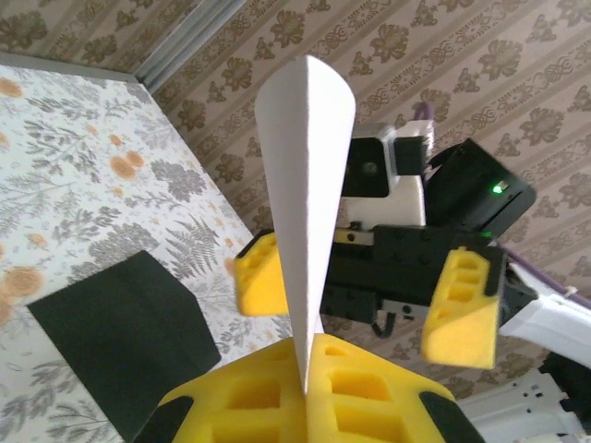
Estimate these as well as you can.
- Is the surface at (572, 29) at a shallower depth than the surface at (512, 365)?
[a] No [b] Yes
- [b] Yes
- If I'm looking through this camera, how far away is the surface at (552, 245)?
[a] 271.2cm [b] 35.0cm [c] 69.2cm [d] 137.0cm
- [c] 69.2cm
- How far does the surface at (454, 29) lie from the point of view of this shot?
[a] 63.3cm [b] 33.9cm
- [a] 63.3cm
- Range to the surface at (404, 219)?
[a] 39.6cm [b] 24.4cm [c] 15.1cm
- [b] 24.4cm
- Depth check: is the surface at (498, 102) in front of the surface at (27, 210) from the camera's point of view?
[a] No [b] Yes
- [a] No
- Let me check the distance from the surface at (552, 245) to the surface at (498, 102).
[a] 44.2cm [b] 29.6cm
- [b] 29.6cm
